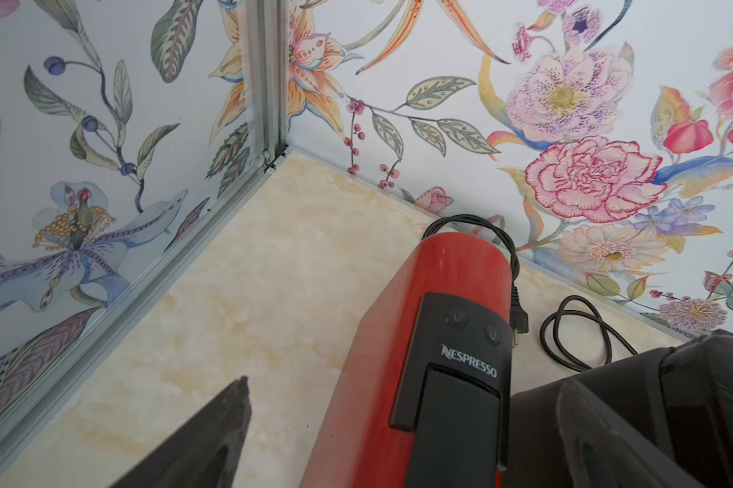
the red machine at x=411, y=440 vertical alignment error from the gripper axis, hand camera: Down: 60 millimeters.
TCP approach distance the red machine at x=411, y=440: 23 millimeters.
